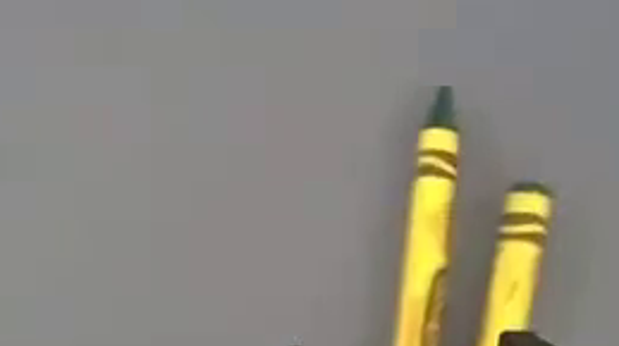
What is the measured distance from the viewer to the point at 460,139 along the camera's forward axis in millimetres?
176

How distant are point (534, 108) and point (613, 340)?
0.179 feet

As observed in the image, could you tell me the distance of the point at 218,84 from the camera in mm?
185

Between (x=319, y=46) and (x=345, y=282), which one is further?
(x=319, y=46)

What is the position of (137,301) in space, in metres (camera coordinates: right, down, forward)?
(-0.037, 0.028, 0.167)

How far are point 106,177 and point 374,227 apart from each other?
0.062 m

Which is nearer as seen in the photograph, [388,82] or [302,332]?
[302,332]

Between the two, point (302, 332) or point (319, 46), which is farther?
point (319, 46)

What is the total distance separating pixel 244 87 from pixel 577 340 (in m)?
0.093

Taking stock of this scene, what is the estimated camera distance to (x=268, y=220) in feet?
0.564

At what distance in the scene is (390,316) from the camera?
16.3cm

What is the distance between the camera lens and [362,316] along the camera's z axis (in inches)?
6.42

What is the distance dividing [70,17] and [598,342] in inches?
5.69

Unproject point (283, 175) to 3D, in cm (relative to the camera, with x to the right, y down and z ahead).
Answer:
(-0.6, 0.1, 17.6)

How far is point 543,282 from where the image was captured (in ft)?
0.537

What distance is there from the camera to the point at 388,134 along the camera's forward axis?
7.01 inches

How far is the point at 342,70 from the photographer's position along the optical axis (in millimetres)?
185

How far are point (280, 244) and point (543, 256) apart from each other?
57mm

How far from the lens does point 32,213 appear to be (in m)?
0.176

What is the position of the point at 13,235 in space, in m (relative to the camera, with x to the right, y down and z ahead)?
(-0.067, 0.014, 0.174)

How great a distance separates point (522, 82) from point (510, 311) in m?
0.056
